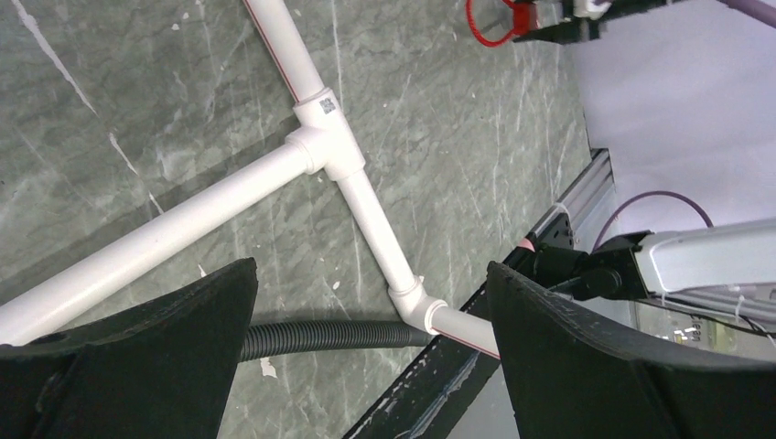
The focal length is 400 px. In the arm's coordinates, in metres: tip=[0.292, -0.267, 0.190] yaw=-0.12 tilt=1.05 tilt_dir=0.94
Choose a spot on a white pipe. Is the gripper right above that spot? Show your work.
White pipe: at (58, 301)
Spot straight below the gripper: (219, 238)
Error right in the picture ≈ -0.091 m
Error up in the picture ≈ -0.029 m
Picture right, in the arm's axes = (cos(yaw), sin(yaw)) = (cos(-0.12), sin(-0.12)) = (0.993, -0.120)
Picture up, in the arm's axes = (-sin(yaw), cos(yaw)) = (0.120, 0.993)
Move = error right · picture right + error up · picture up = -0.091 · (0.993, -0.120) + (-0.029) · (0.120, 0.993) = (-0.094, -0.018) m
Goal = tip + move = (0.292, -0.267) + (-0.094, -0.018) = (0.198, -0.285) m
Length of the move = √((-0.094)² + (-0.018)²) = 0.096 m
Lined up (within 0.02 m)? 0.096 ≥ 0.02, so no
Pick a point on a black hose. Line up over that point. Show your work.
Black hose: at (292, 337)
Spot straight below the gripper: (219, 238)
Error right in the picture ≈ 0.049 m
Error up in the picture ≈ -0.078 m
Picture right, in the arm's axes = (cos(yaw), sin(yaw)) = (cos(-0.12), sin(-0.12)) = (0.993, -0.120)
Picture up, in the arm's axes = (-sin(yaw), cos(yaw)) = (0.120, 0.993)
Move = error right · picture right + error up · picture up = 0.049 · (0.993, -0.120) + (-0.078) · (0.120, 0.993) = (0.039, -0.083) m
Goal = tip + move = (0.292, -0.267) + (0.039, -0.083) = (0.331, -0.350) m
Length of the move = √(0.039² + (-0.083)²) = 0.092 m
Lined up before the move (within 0.02 m)? 0.092 ≥ 0.02, so no
